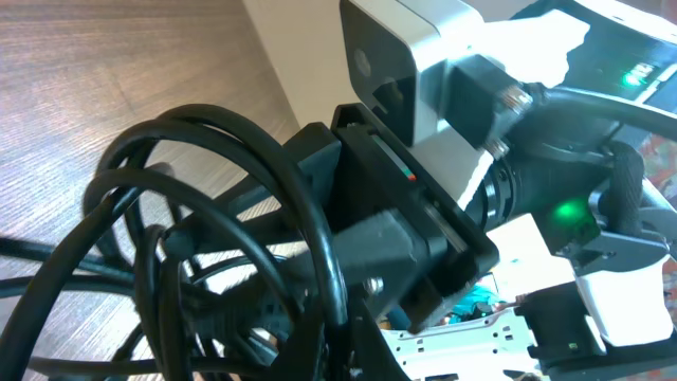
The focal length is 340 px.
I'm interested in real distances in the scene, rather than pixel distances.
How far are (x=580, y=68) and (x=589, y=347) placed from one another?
337 mm

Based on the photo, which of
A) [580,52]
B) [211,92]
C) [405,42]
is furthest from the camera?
[211,92]

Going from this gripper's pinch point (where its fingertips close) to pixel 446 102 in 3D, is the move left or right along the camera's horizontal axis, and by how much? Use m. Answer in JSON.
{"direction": "right", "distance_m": 0.033}

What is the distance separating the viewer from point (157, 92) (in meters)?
0.431

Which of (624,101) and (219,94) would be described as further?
(219,94)

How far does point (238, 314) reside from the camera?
0.121m

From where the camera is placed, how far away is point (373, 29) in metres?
0.102

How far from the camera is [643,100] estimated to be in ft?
0.477

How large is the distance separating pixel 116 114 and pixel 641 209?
45.3 cm

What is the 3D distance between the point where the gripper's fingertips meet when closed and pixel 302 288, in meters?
0.020

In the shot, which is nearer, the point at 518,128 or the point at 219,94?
the point at 518,128

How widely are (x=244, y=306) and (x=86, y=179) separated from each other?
286 mm

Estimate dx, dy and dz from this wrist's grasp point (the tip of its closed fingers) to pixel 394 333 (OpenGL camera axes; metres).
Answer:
(0.074, -0.157, -0.364)

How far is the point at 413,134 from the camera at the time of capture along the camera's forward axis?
11.2cm

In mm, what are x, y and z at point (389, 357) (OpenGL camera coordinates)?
(9, -30, -62)

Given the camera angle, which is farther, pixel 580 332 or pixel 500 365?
pixel 500 365

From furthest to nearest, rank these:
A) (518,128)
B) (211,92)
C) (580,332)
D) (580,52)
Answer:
(211,92)
(580,332)
(518,128)
(580,52)

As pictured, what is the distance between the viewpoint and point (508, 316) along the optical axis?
1.338 feet

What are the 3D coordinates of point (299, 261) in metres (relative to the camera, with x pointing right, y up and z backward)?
(-0.013, -0.023, -0.112)

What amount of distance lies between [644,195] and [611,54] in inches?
3.90

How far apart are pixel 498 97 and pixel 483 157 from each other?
3.2 cm

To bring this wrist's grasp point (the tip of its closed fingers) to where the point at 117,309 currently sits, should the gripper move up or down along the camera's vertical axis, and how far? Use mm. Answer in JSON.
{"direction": "down", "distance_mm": 75}

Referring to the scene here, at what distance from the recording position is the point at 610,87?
0.466 feet

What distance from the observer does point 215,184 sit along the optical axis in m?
0.495

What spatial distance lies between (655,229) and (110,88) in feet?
1.580

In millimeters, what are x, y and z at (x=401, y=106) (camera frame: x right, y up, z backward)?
(20, 27, -109)

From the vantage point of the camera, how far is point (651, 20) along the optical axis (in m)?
0.151
